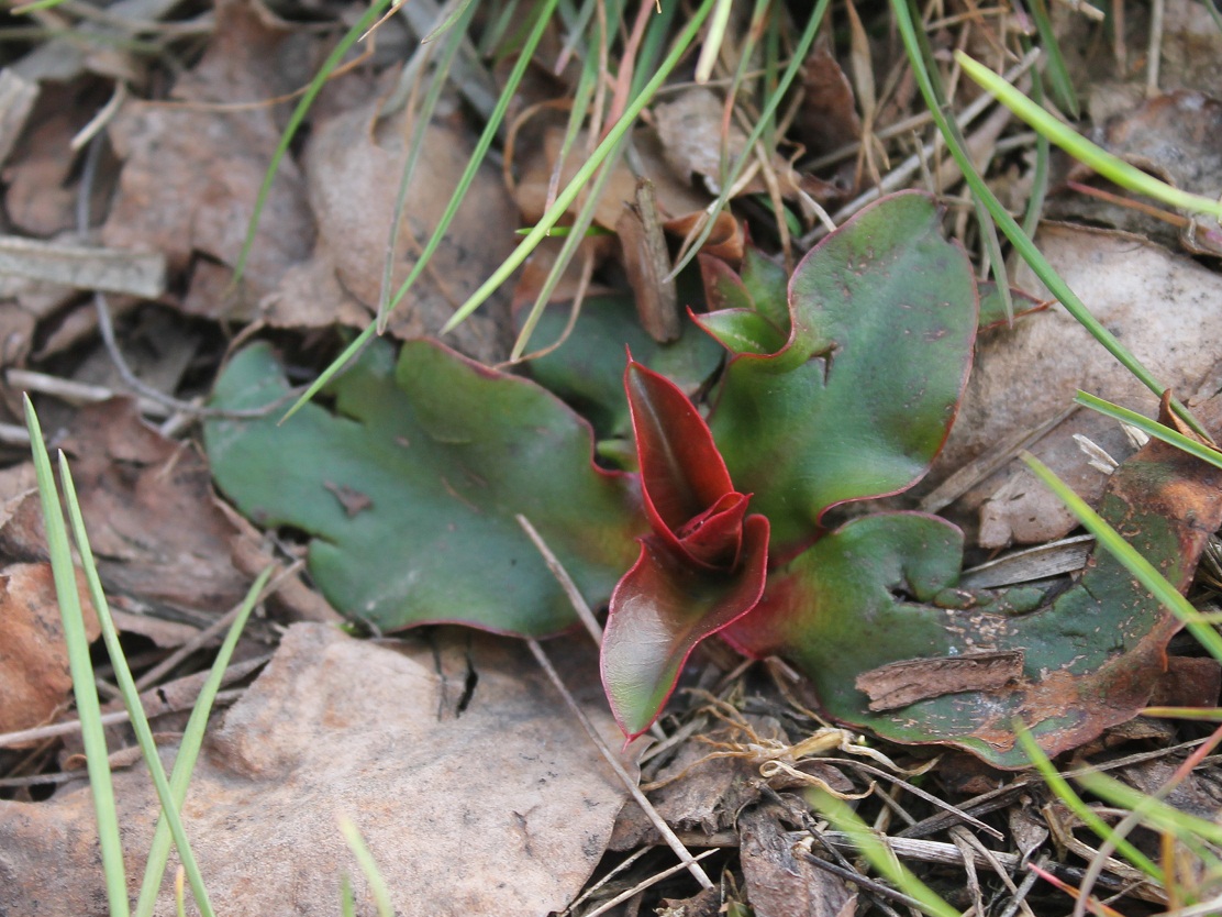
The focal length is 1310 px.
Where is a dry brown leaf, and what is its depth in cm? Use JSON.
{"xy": [1067, 361], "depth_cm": 18.4}
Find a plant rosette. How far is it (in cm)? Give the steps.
Position in the image: (726, 499)
Opposite edges: (207, 428), (1197, 556)
Size in pixels = √((1197 − 207)² + (556 − 428)²) = 998 px
Actual size ≈ 13.9 cm
Depth = focal length × actual size / size in pixels = 1310 × 13.9 / 998 = 18.2 cm
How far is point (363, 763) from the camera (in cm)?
17.2
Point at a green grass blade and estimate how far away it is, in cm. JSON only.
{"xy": [188, 762], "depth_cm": 14.9}
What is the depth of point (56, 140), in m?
0.233
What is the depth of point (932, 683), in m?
0.168
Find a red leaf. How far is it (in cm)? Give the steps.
Position in the image: (671, 620)
Opposite edges: (609, 700), (759, 515)
Size in pixels = √((759 − 609)² + (700 − 515)²) = 238 px
Actual size ≈ 3.1 cm
Depth = focal length × actual size / size in pixels = 1310 × 3.1 / 238 = 17.1 cm
